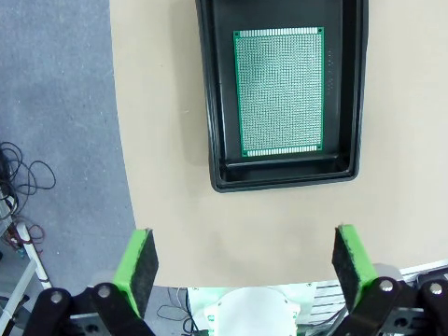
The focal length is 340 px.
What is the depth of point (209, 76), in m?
0.264
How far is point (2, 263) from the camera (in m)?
1.480
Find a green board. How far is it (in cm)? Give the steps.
Pixel: (280, 92)
Edge pixels: (278, 28), (285, 153)
Size in pixels = √((285 - 278)² + (153 - 28)²) = 125 px
Real size ≈ 11.8 cm
Depth = focal length × real size / size in pixels = 340 × 11.8 / 125 = 32.1 cm
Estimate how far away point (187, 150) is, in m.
0.320
